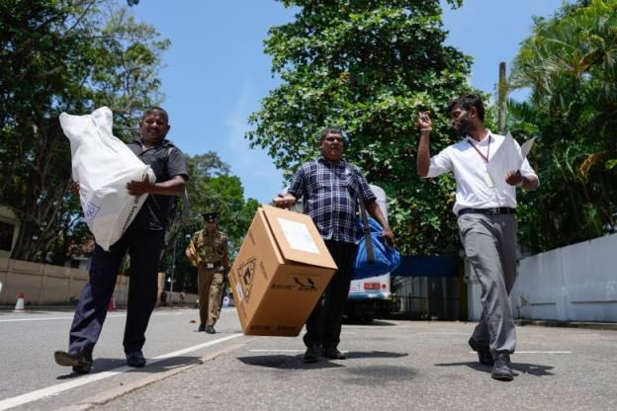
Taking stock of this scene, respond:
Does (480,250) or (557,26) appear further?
(557,26)

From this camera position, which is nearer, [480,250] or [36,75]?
[480,250]

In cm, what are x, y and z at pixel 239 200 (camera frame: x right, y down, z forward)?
(-638, -50, 5475)

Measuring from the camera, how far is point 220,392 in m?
3.18

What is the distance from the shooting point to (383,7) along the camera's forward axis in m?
17.5

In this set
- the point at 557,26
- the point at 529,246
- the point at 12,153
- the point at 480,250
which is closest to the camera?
the point at 480,250

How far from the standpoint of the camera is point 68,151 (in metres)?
25.3

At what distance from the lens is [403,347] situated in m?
5.97

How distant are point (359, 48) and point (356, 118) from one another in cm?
292

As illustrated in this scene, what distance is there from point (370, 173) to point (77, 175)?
13.5 metres

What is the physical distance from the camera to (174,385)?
3.36m

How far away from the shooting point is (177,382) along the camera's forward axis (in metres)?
3.46

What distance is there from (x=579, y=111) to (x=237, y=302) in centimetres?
1222

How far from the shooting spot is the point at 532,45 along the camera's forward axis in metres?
14.0

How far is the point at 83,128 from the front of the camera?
13.4 feet

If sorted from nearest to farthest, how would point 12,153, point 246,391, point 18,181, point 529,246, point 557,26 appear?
point 246,391 → point 557,26 → point 529,246 → point 12,153 → point 18,181

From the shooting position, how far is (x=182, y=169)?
440cm

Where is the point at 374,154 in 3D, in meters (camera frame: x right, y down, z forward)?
(1.82, -1.41, 16.33)

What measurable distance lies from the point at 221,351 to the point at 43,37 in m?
15.2

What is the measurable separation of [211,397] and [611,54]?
41.3 ft

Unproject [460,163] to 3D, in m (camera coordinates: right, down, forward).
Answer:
(1.13, -0.31, 4.41)

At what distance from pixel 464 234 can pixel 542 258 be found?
39.6 feet

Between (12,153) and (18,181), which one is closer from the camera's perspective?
(12,153)
